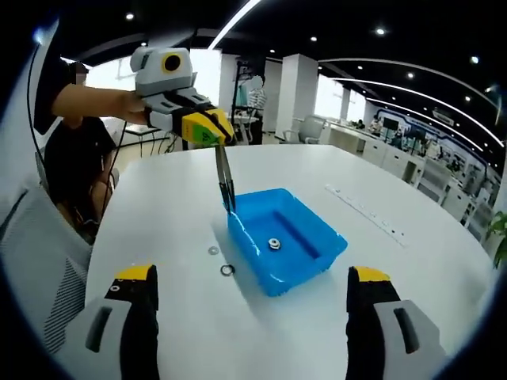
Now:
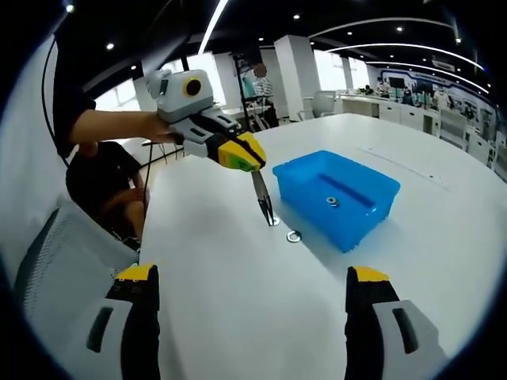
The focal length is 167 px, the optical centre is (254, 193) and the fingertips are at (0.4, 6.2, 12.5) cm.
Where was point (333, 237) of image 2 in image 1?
[263, 280]
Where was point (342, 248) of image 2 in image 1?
[269, 292]
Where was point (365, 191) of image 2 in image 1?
[313, 240]
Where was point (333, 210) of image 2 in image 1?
[272, 254]
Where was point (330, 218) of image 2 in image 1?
[266, 261]
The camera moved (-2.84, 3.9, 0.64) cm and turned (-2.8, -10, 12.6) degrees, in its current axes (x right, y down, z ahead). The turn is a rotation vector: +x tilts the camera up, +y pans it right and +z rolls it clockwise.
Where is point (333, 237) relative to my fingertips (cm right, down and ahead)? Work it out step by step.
Same point in image 1: (263, 280)
Lens distortion: too large to triangulate
Depth by eye ≈ 17.7 cm
Right of the camera ≈ 9.3 cm
Down from the camera ≈ 5.2 cm
From the fingertips = (right, down, depth) − fingertips = (9.3, 5.2, 17.7) − (0.4, 6.2, 12.5) = (8.9, -1.0, 5.2) cm
Between the fingers? no
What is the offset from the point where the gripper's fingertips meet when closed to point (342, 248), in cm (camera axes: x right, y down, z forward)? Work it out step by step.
Same point in image 1: (269, 292)
Lens distortion: too large to triangulate
Depth by eye ≈ 16.5 cm
Right of the camera ≈ 10.1 cm
Down from the camera ≈ 6.3 cm
From the fingertips = (right, down, depth) − fingertips = (10.1, 6.3, 16.5) − (0.4, 6.2, 12.5) = (9.7, 0.1, 4.0) cm
Between the fingers? no
